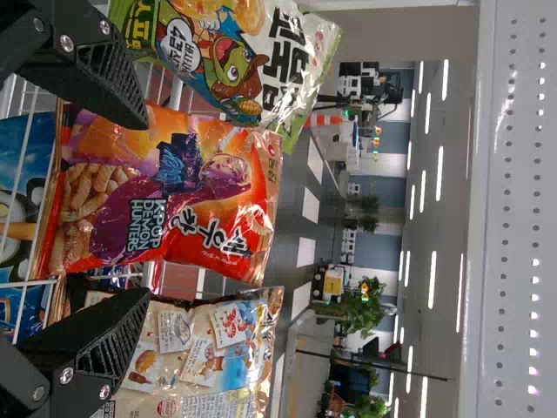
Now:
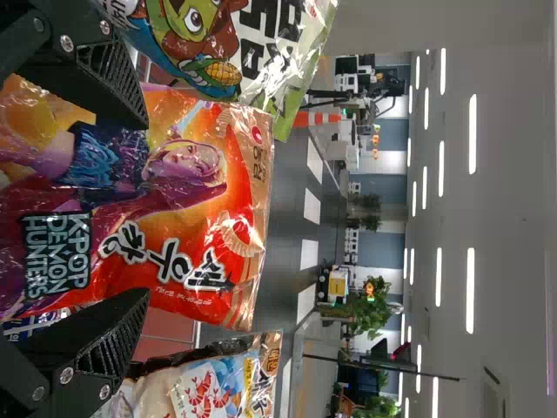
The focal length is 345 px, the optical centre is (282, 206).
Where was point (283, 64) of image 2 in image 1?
[291, 99]
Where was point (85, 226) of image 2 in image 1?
[163, 208]
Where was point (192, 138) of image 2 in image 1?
[229, 152]
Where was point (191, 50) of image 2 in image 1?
[230, 92]
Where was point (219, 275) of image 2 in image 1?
[243, 246]
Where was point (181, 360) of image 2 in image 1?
[216, 301]
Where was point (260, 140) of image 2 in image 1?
[273, 154]
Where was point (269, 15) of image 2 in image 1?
[283, 67]
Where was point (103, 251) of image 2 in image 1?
[170, 224]
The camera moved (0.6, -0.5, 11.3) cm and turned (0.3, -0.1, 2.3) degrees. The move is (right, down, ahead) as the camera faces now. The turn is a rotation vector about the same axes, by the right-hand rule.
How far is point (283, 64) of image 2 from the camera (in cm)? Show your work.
In image 1: (291, 99)
Lens distortion: small
Without the rotation = (291, 99) rotated by (-0.3, 0.1, -2.3) degrees = (287, 101)
Shift in y = 101 - 64 = 37 px
Pixels from centre = 101 - 206 = -105 px
Depth = (focal length · move down - pixels from centre · move ahead) / shift = (345 · (-0.5) - (-105) · 11.3) / 37 = (-172.5 - (-1186.5)) / 37 = 1014 / 37 = 27.4 cm
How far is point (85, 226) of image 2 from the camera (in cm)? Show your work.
In image 1: (163, 208)
Lens distortion: small
Without the rotation = (163, 208) rotated by (-0.3, 0.1, -2.3) degrees = (164, 215)
Shift in x = 164 - 85 = 79 px
Pixels from centre = 164 - 282 = -118 px
Depth = (focal length · move right - pixels from centre · move ahead) / shift = (345 · 0.6 - (-118) · 11.3) / 79 = (207 - (-1333.4)) / 79 = 1540.4 / 79 = 19.5 cm
